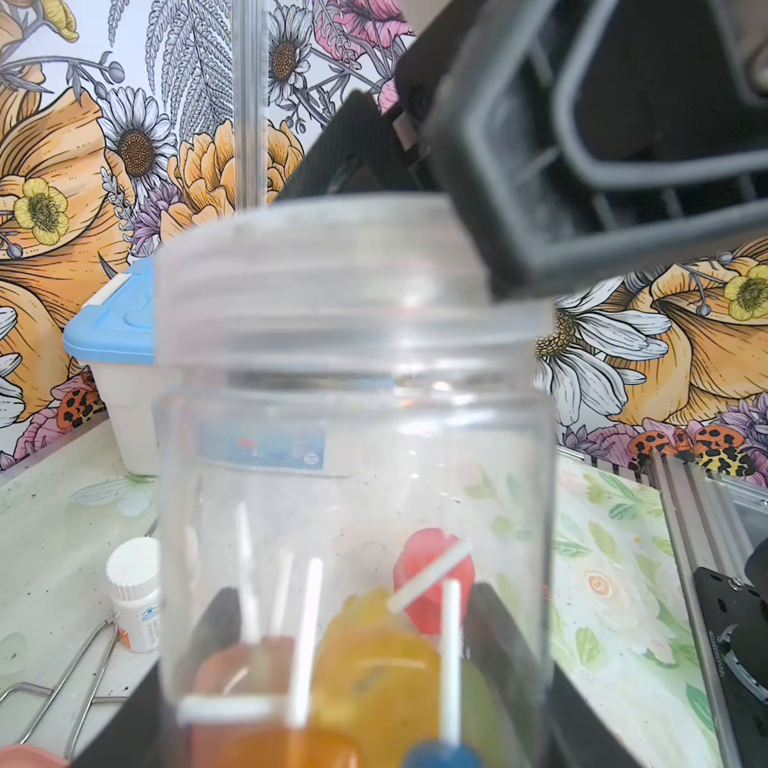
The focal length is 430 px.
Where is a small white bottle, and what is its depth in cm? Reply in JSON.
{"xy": [133, 566], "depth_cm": 33.2}
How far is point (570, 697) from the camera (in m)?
0.063
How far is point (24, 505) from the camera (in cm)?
46.7
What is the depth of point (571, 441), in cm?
71.4
